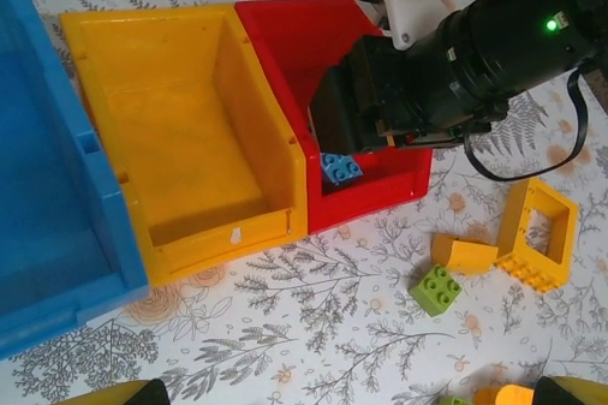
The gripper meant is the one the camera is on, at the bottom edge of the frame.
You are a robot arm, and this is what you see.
[request] Report the distance the red bin at (285, 54) lies ahead of the fingertips along the gripper's heading. In centimetres, please.
[reply] 36.9 centimeters
[request] Report the distance the orange-yellow bin at (183, 120) lies ahead of the fingertips along the gripper's heading. In centimetres, please.
[reply] 31.4 centimeters
[request] Relative to my fingertips, how far to the side is the red bin at (285, 54), in centimetres?
[reply] 5.4 centimeters left
[request] sideways move needed to align with the orange-yellow bin at (183, 120), in centimetres?
[reply] 13.4 centimeters left
